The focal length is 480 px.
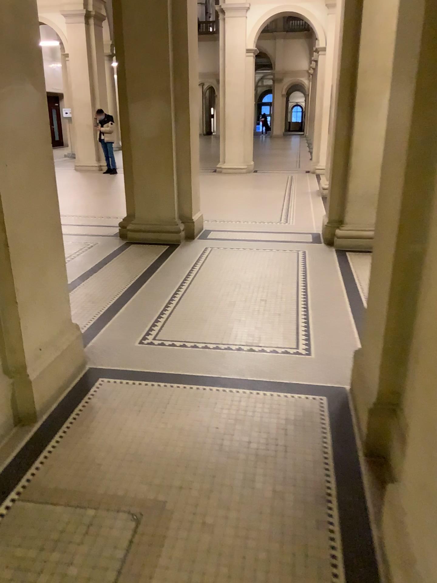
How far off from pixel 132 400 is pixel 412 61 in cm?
212

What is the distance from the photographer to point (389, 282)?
6.74 ft

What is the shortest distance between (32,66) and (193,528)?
219 centimetres

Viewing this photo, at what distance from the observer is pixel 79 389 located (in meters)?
2.84

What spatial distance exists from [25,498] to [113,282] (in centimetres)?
273

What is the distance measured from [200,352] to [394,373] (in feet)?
4.79

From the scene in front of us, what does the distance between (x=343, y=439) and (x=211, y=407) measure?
0.72m

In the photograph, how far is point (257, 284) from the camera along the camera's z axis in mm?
4535

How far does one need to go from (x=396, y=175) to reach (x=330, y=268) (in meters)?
3.09

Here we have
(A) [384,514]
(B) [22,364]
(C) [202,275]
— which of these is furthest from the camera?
(C) [202,275]

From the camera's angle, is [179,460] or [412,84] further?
[179,460]

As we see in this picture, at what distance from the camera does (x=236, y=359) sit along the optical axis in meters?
3.18

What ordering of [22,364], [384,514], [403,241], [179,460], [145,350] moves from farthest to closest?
[145,350] → [22,364] → [179,460] → [403,241] → [384,514]

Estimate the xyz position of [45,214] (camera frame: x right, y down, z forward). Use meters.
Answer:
(-0.90, -0.37, 2.52)

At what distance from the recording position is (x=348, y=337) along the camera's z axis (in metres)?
3.48

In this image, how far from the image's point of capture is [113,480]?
212 cm

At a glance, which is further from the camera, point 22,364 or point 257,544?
point 22,364

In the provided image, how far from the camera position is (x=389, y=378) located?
2139mm

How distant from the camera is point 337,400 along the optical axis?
2703mm

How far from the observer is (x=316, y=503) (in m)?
1.99

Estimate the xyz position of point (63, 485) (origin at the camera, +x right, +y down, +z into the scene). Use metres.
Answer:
(-0.67, 0.87, 2.10)

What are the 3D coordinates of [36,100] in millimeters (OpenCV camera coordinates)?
(-879, -896, 2344)

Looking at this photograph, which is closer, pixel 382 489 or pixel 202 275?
pixel 382 489
